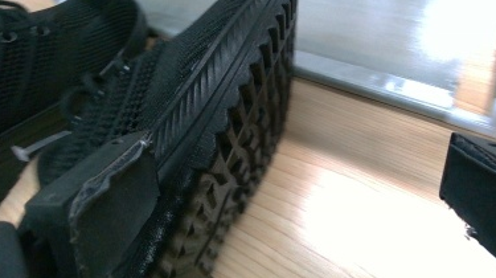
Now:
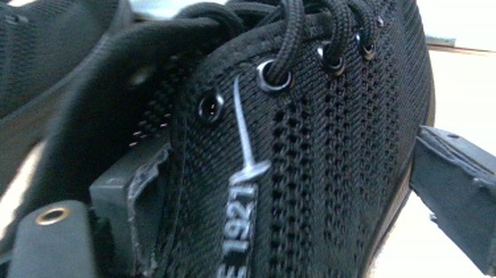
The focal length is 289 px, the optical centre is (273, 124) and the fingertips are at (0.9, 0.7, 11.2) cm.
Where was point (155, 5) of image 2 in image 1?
[169, 22]
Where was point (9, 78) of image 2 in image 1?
[26, 88]
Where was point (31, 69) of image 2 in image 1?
[47, 80]
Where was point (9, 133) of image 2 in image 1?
[12, 142]
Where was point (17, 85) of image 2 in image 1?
[32, 94]
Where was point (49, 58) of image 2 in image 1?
[66, 70]
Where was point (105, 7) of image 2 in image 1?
[124, 22]
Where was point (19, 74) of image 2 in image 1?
[36, 85]
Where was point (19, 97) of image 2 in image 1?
[32, 105]
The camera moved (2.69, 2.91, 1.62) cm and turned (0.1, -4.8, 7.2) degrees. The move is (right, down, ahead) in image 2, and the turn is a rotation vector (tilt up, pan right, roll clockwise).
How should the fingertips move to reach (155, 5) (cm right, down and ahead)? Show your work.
Match in image 1: (169, 22)
Lens distortion: small
Corrected for the turn = (169, 22) rotated by (-0.1, 4.8, -7.2) degrees = (184, 37)
Shift in y = 37 − 5 = 32 px
Pixels from centre = 37 − 124 = -87 px
Depth = (focal length × move down − pixels from centre × move ahead) ÷ shift = (289 × 2.91 − (-87) × 1.62) ÷ 32 = (840.99 − (-140.94)) ÷ 32 = 981.93 ÷ 32 = 30.7 cm
Right of the camera = (x − centre x) × depth ÷ focal length = (155 − 273) × 30.7 ÷ 289 = -12.5 cm
Down from the camera = (y − centre y) × depth ÷ focal length = (5 − 124) × 30.7 ÷ 289 = -12.6 cm
From the fingertips = (right, down, depth) − fingertips = (-12.5, -12.6, 30.7) − (0.9, 0.7, 11.2) = (-13.4, -13.3, 19.5) cm
Between the fingers? no
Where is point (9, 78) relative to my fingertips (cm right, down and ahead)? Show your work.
Match in image 1: (26, 88)
Lens distortion: small
Corrected for the turn = (26, 88) rotated by (-0.1, 4.8, -7.2) degrees = (63, 119)
Shift in x = 63 − 9 = 54 px
Pixels from centre = 63 − 273 = -210 px
Depth = (focal length × move right − pixels from centre × move ahead) ÷ shift = (289 × 2.69 − (-210) × 1.62) ÷ 54 = (777.41 − (-340.2)) ÷ 54 = 1117.61 ÷ 54 = 20.7 cm
Right of the camera ≈ -19.1 cm
Down from the camera ≈ -3.3 cm
From the fingertips = (right, down, depth) − fingertips = (-19.1, -3.3, 20.7) − (0.9, 0.7, 11.2) = (-20.0, -4.0, 9.5) cm
Between the fingers? no
